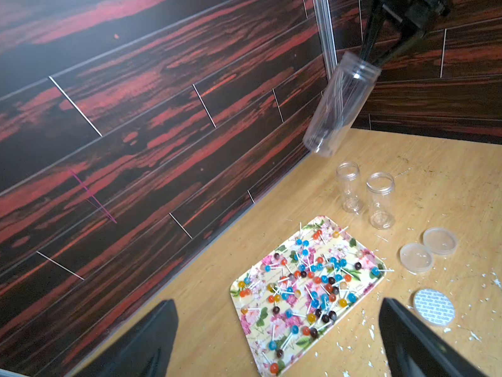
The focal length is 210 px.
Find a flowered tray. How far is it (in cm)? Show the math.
Position in the image: (248, 323)
Edge pixels: (246, 338), (355, 238)
Size in the image = √((355 - 246)² + (338 - 238)²) = 148 px
Actual size ≈ 30.0 cm
Depth = focal length · actual size / size in the image = 210 · 30.0 / 148 = 42.6 cm
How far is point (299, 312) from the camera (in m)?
0.414
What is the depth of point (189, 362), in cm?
42.6
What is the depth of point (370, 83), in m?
0.259
